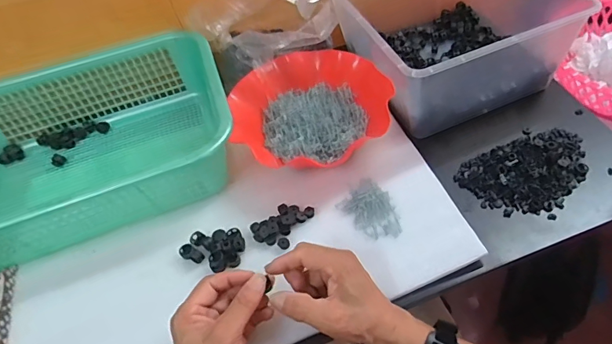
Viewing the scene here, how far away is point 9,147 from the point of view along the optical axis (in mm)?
724

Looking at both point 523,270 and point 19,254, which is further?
point 523,270

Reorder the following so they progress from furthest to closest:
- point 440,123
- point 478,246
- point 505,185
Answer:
point 440,123, point 505,185, point 478,246

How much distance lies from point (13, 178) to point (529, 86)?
768 millimetres

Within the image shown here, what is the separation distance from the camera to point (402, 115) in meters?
0.609

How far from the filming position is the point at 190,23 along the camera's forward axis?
0.683 meters

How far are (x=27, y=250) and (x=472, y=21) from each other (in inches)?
28.87

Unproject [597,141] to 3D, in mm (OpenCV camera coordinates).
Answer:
(404, -43, 544)

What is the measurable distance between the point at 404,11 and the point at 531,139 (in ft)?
1.384

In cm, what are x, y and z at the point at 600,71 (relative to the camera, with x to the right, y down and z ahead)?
(51.4, -17.7, 68.8)

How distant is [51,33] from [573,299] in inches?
41.11

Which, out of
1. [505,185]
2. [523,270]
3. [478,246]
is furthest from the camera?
[523,270]

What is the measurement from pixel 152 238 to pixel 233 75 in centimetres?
28.1

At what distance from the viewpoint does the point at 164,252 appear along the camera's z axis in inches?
21.42

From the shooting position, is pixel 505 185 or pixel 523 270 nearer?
pixel 505 185

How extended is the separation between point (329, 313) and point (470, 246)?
193mm

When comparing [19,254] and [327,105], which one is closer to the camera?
[19,254]

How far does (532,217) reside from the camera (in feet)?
1.621

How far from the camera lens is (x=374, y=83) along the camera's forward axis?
599 millimetres

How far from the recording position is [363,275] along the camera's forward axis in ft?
1.346

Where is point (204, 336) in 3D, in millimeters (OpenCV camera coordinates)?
(-86, 144, 392)

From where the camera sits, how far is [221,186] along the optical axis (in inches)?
22.72

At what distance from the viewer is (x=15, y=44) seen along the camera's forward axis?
0.756 metres
